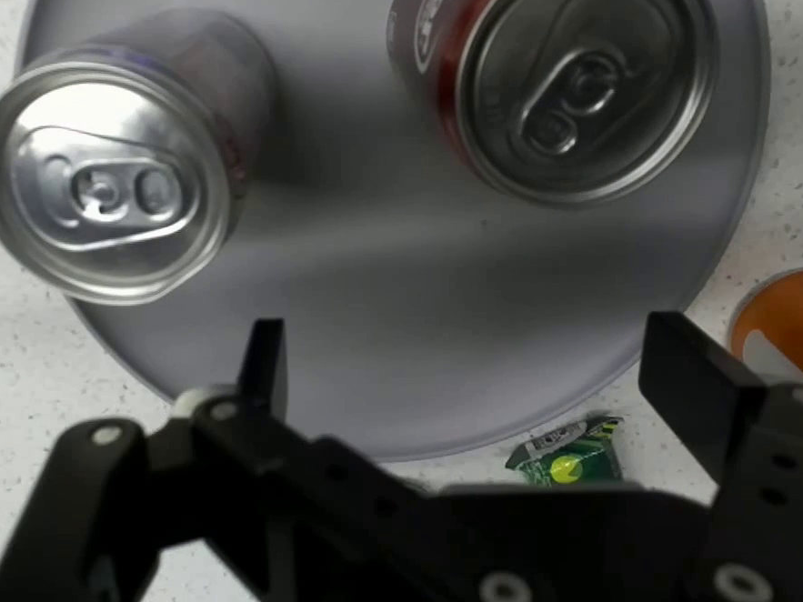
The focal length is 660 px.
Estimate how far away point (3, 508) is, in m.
0.325
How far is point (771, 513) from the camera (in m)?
0.079
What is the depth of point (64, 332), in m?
0.281
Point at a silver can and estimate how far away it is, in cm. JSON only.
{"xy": [105, 188], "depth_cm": 14.0}
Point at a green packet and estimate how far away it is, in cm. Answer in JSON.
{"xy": [570, 456], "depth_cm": 30.3}
